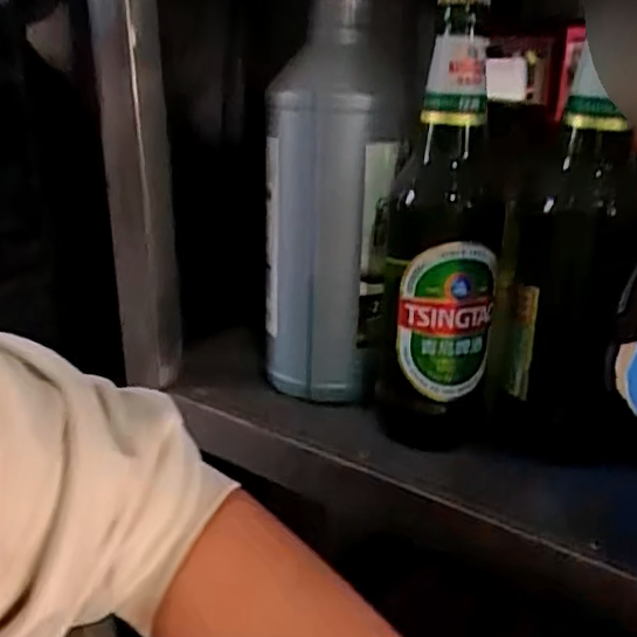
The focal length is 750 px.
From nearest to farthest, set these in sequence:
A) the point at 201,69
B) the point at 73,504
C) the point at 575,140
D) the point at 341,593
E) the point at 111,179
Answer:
the point at 73,504
the point at 341,593
the point at 575,140
the point at 111,179
the point at 201,69

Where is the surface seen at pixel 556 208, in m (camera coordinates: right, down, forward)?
(0.133, -0.061, 0.416)

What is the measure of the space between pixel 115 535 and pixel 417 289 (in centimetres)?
20.9

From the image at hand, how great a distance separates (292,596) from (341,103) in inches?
11.01

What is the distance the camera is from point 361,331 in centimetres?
49.9

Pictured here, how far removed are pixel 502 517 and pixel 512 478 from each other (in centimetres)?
4.0

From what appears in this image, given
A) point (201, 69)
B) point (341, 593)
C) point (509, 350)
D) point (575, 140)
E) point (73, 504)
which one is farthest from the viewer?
point (201, 69)

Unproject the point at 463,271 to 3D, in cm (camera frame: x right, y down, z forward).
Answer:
(8.2, -2.7, 42.4)

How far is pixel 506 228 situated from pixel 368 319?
11.0 cm

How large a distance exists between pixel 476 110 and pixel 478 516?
22.2cm

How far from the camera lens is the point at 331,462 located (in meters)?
0.462

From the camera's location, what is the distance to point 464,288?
424 mm

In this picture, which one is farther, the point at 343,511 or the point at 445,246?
the point at 343,511

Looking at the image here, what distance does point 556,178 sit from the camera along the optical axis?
409 mm

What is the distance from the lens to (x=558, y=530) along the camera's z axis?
38.9 centimetres

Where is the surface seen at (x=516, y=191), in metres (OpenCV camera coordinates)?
(0.113, -0.073, 0.428)

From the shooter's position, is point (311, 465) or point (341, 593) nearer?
point (341, 593)

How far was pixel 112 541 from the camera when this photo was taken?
33.3cm

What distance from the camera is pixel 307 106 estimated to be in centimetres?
45.0

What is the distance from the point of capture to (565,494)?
41.7 cm

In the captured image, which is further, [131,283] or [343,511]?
[131,283]

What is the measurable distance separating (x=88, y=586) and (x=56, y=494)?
48mm

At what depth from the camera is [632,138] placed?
0.385 m
